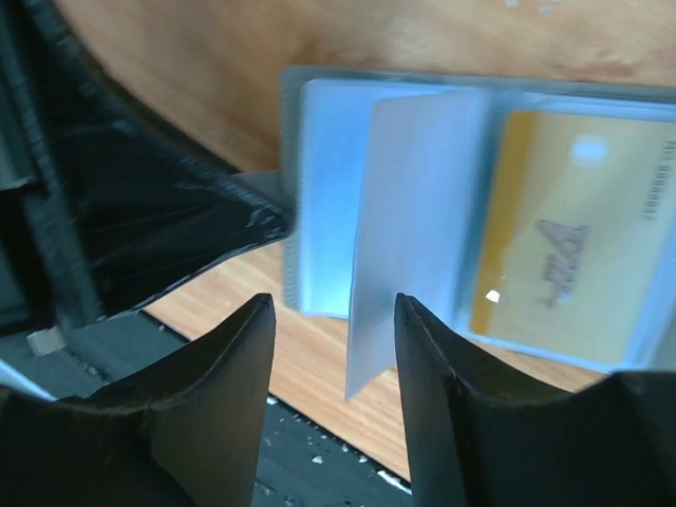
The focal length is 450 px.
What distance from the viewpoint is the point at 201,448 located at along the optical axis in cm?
7.1

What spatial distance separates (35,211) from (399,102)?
0.098 meters

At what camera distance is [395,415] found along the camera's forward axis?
22.5 centimetres

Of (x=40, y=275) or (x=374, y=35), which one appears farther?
(x=374, y=35)

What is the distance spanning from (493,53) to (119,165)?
123 millimetres

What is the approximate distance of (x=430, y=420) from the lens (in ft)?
0.299

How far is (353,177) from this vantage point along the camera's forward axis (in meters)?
0.165

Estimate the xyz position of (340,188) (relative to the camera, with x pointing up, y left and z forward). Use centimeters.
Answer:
(2.4, -0.1, 16.8)

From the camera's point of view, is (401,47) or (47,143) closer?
(47,143)

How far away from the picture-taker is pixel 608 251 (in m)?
0.149

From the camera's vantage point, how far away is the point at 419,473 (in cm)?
10.2

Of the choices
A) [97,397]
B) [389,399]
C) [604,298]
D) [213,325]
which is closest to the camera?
[97,397]

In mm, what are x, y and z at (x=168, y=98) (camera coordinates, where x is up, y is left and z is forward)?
(68, 75, 198)

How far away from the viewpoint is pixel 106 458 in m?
0.049

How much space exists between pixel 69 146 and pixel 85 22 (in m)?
0.118

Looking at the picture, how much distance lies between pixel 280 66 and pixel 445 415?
0.146 m

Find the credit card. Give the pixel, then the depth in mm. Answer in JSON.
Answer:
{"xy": [577, 238], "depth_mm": 151}

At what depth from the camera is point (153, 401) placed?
60mm
